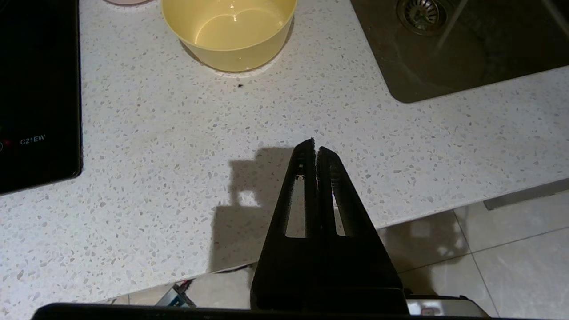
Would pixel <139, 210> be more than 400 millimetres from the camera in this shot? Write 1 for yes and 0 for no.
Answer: 0
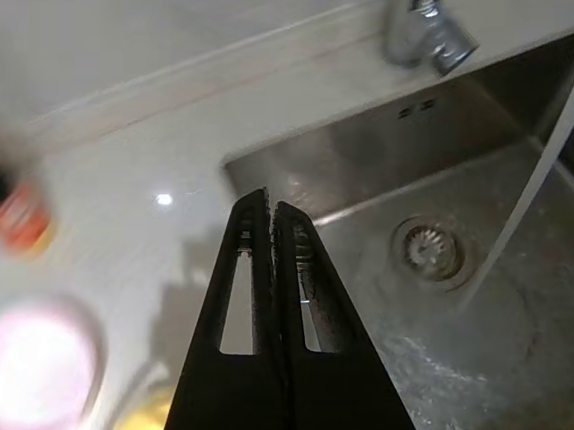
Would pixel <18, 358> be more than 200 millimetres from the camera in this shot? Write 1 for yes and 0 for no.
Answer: 1
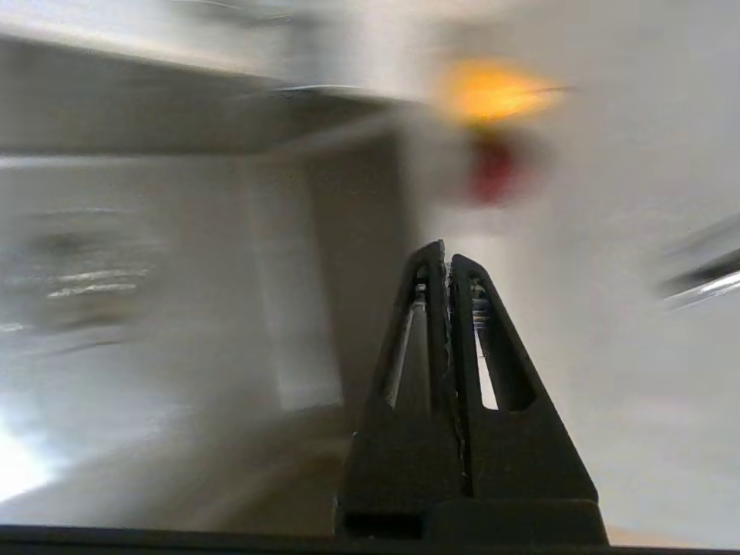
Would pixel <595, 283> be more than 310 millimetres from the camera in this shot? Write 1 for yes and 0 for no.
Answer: 1
